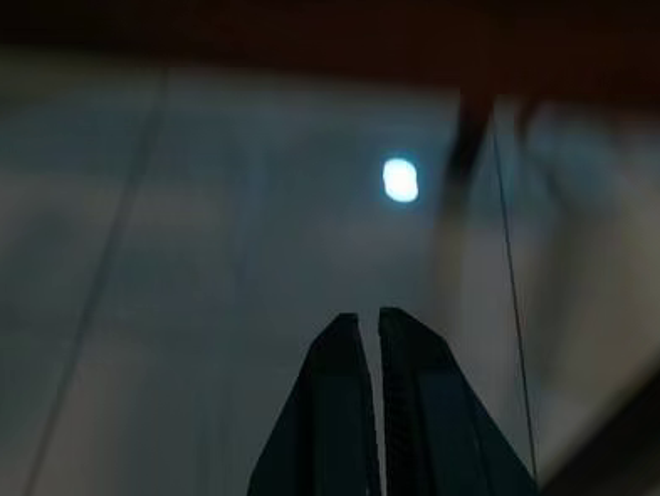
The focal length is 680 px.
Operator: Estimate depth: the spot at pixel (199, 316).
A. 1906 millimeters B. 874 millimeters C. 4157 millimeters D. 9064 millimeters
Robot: B
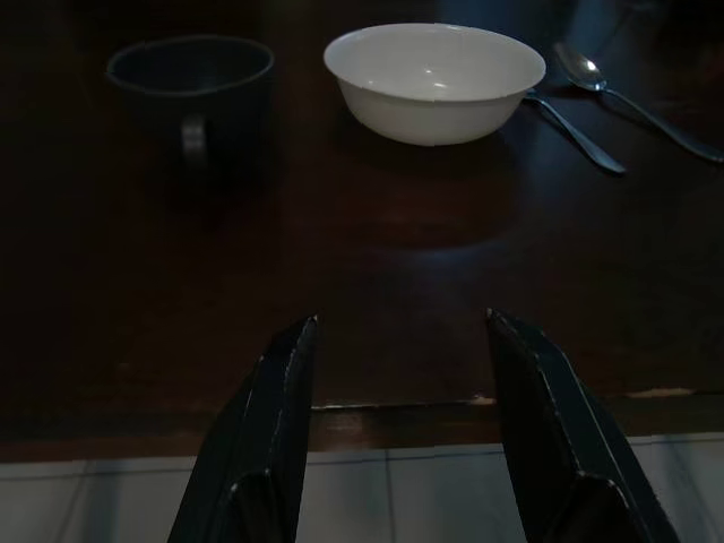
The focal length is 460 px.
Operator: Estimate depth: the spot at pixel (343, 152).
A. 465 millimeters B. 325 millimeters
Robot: B
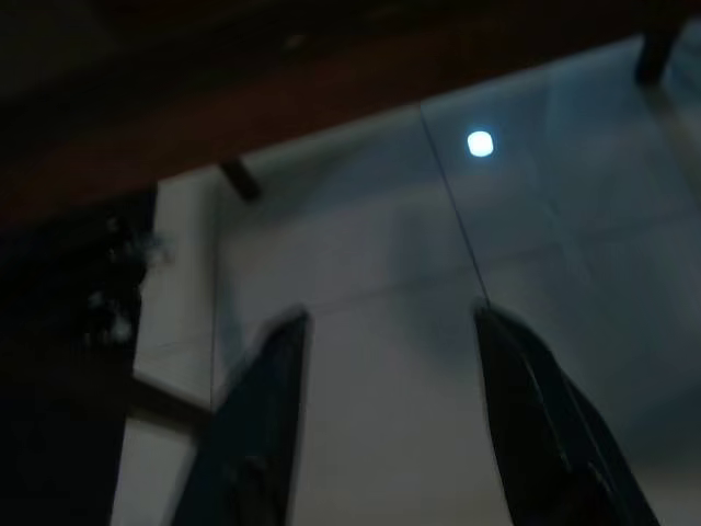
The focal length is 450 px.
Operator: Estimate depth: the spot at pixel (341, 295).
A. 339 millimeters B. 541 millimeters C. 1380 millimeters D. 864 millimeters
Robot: D
